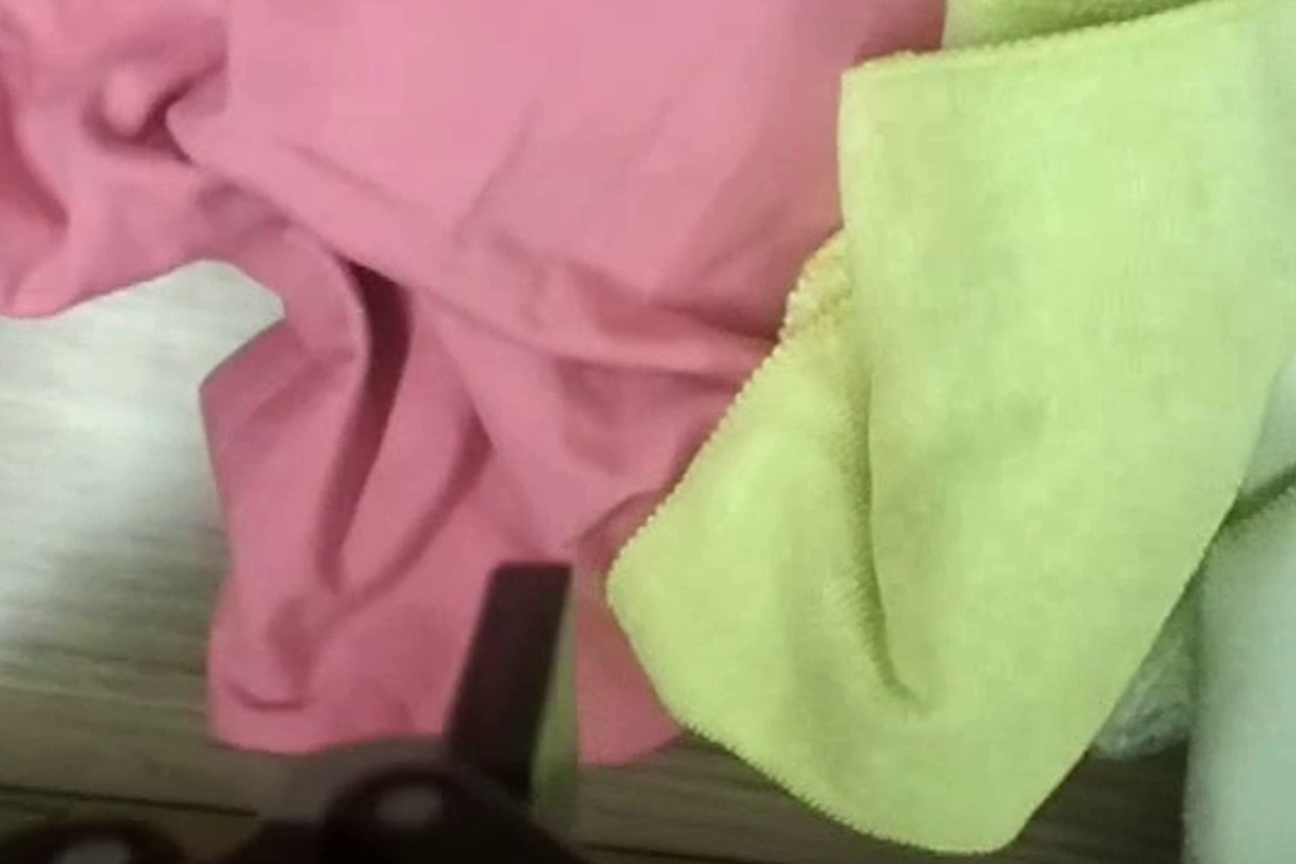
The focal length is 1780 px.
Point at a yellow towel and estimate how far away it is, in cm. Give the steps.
Location: (913, 559)
Opposite edges: (843, 211), (1262, 409)
Size in the image = sqrt((1262 - 843)^2 + (409 - 211)^2) = 463 px
Physical size ≈ 8.4 cm
Distance from the camera = focal length * physical size / size in the image = 1780 * 8.4 / 463 = 32.3 cm
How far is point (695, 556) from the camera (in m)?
0.354
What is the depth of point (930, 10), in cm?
33.6
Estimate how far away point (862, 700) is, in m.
0.345
